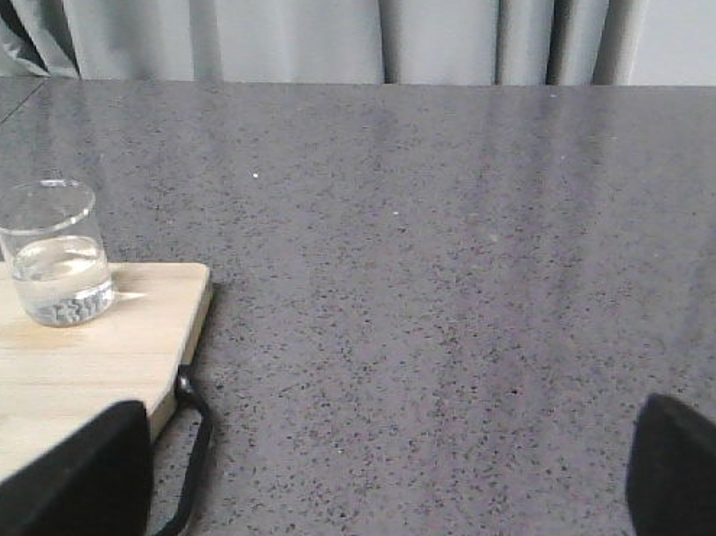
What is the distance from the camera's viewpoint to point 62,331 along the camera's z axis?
367 millimetres

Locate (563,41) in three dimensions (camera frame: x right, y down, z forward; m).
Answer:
(0.198, -0.220, 0.672)

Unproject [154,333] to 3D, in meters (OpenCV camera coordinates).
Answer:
(-0.102, 0.033, 0.365)

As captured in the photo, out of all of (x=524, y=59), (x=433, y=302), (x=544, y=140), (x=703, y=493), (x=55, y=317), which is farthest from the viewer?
(x=524, y=59)

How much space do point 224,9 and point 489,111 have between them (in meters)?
0.272

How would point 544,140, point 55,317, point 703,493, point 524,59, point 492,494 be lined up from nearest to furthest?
point 703,493, point 492,494, point 55,317, point 544,140, point 524,59

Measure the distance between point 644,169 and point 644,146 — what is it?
4.3 centimetres

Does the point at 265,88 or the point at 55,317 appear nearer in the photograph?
the point at 55,317

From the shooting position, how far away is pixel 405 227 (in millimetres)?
476

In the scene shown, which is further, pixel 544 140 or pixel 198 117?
pixel 198 117

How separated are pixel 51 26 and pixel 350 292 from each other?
445 mm

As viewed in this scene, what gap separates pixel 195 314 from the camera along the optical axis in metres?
0.378

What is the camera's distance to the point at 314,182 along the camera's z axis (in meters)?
0.528

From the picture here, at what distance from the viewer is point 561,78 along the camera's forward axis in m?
0.689

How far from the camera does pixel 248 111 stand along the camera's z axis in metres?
0.636

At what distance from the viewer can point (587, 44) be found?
66.7 centimetres

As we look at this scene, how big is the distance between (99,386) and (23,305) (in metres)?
0.069

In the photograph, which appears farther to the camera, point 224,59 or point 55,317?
point 224,59

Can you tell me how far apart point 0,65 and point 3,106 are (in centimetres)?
7.9

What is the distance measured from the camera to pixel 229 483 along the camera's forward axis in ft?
1.019

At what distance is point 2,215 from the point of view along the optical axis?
1.140 feet

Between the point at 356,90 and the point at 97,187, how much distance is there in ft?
0.868

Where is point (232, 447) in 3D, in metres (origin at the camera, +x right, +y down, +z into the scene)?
(-0.056, 0.081, 0.327)
